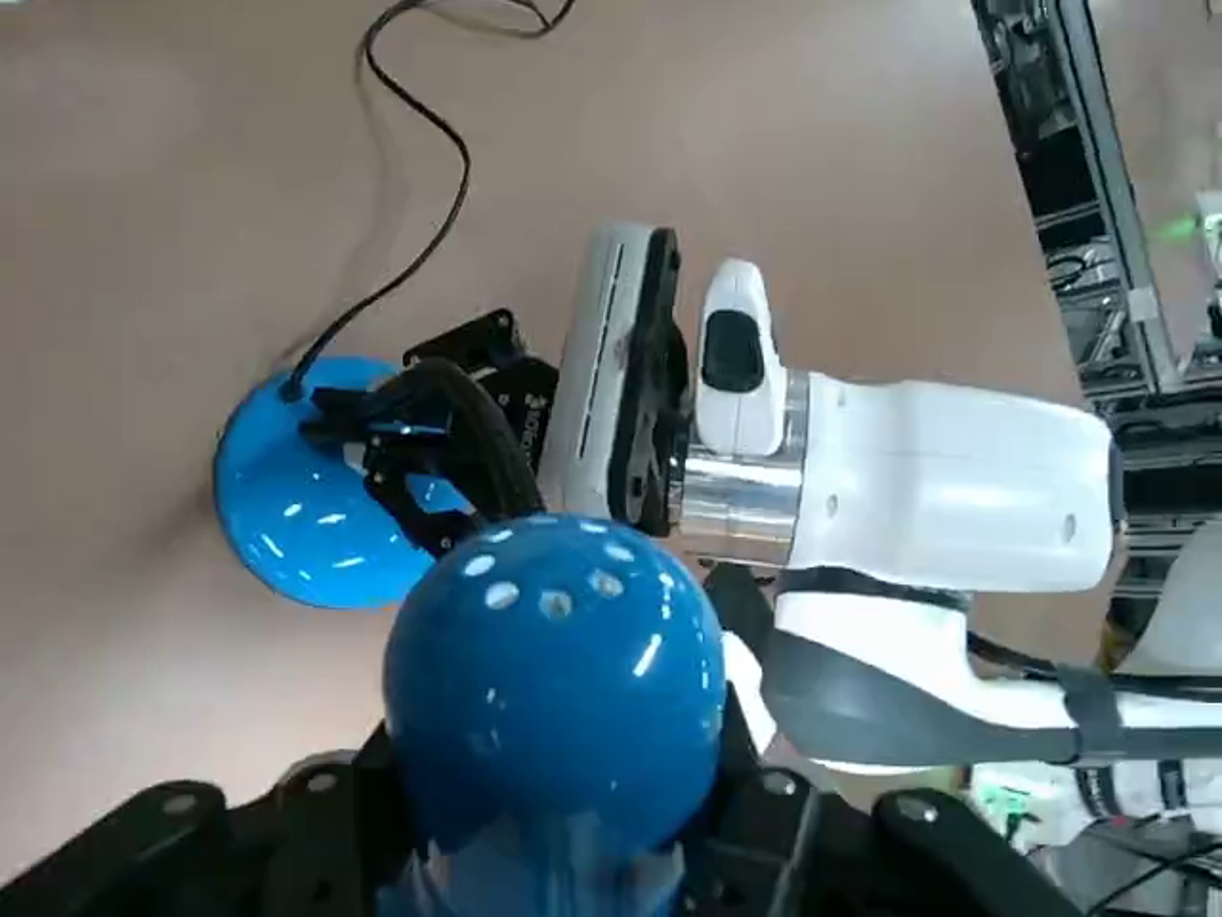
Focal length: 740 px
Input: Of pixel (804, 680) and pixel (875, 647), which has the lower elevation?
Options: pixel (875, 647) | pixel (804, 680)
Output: pixel (804, 680)
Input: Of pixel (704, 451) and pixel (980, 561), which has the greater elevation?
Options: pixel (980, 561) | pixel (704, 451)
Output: pixel (980, 561)
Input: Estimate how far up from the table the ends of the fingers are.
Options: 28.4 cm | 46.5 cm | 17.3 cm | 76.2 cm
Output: 28.4 cm
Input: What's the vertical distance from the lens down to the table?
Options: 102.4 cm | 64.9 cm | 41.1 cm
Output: 41.1 cm
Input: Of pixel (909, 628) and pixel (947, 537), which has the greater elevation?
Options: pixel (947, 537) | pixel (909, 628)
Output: pixel (947, 537)
